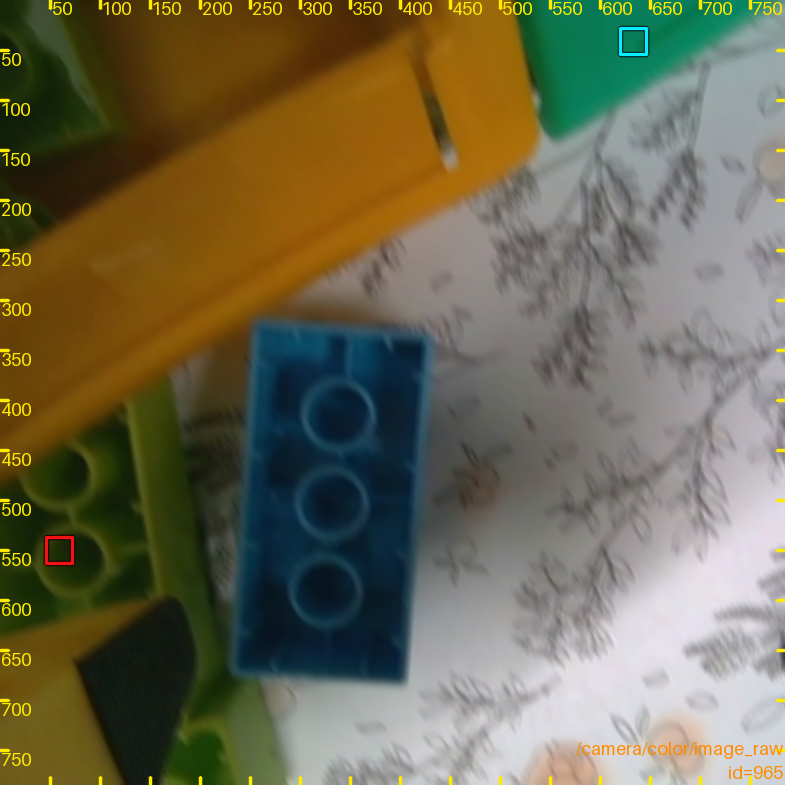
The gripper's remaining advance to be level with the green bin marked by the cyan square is 4.7cm.
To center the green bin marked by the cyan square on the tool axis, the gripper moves 2.4cm right and 7.8cm up.
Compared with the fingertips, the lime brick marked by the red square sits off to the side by 7.8cm left.
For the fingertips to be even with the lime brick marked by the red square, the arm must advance 2.1cm.
